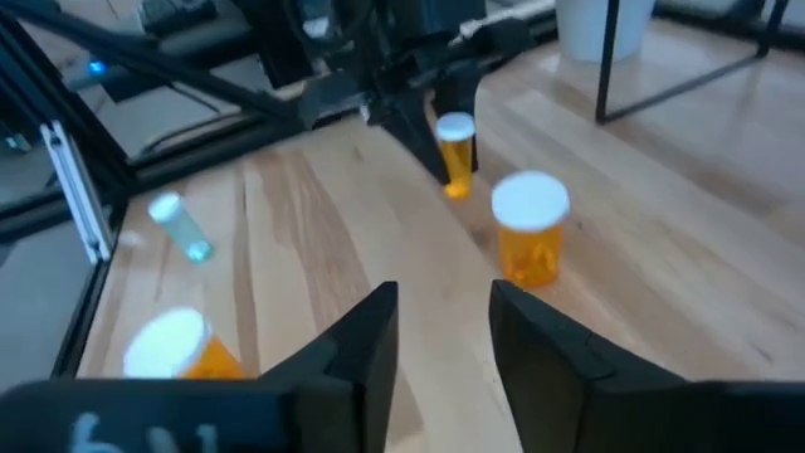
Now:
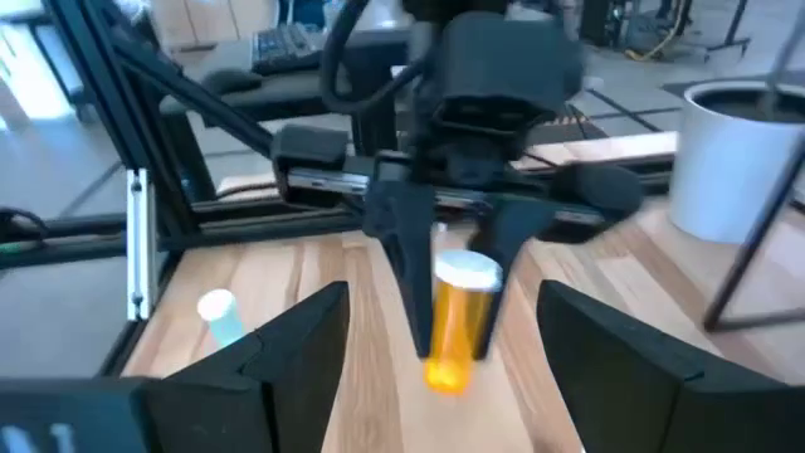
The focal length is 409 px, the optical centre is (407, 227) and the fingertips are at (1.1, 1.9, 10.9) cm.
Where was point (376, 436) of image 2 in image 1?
[338, 267]
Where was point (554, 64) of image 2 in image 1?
out of view
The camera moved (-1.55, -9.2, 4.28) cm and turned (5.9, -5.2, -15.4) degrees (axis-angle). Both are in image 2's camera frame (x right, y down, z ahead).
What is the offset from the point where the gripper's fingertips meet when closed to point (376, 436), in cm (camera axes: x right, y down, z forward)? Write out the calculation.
Same point in image 1: (338, 267)
Lens distortion: small
With the camera's turn undone = (338, 267) rotated by (-5.9, 5.2, 15.4) degrees = (361, 294)
Parallax in y = 294 - 436 = -142 px
Pixels from centre = 294 - 227 = 67 px
Depth = (focal length × move down - pixels from centre × move ahead) / parallax = (409 × (-9.2) - 67 × 4.28) / (-142) = (-3762.8 - 286.76) / (-142) = -4049.56 / (-142) = 28.5 cm
Right of the camera = (x - centre x) × depth / focal length = (376 - 407) × 28.5 / 409 = -2.2 cm
Down from the camera = (y - centre y) × depth / focal length = (436 - 227) × 28.5 / 409 = 14.6 cm
Offset = (right, down, depth) - fingertips = (-2.2, 14.6, 28.5) - (1.1, 1.9, 10.9) = (-3.3, 12.7, 17.6) cm
Between the fingers? no
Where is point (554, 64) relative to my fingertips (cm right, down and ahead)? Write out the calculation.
Same point in image 1: out of view, so can't triangulate
Depth ≈ 15.5 cm
Right of the camera = (x - centre x) × depth / focal length = (554 - 407) × 15.5 / 409 = 5.6 cm
Down from the camera = (y - centre y) × depth / focal length = (64 - 227) × 15.5 / 409 = -6.2 cm
Offset = (right, down, depth) - fingertips = (5.6, -6.2, 15.5) - (1.1, 1.9, 10.9) = (4.5, -8.1, 4.6) cm
Between the fingers? no
